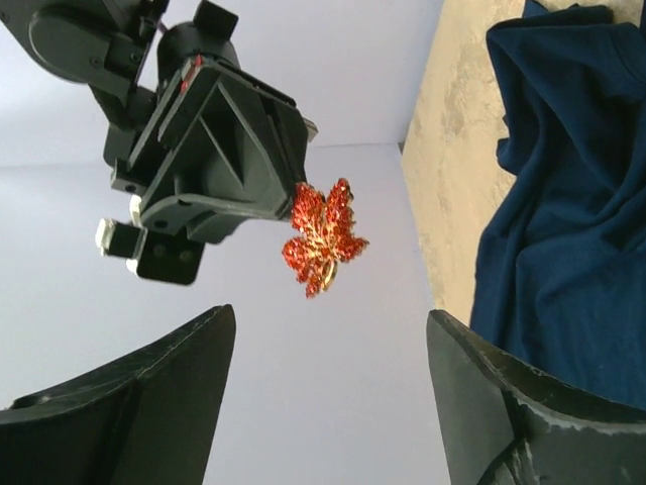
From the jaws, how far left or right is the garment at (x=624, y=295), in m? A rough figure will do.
0.21 to the right

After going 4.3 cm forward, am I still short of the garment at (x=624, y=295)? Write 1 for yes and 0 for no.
1

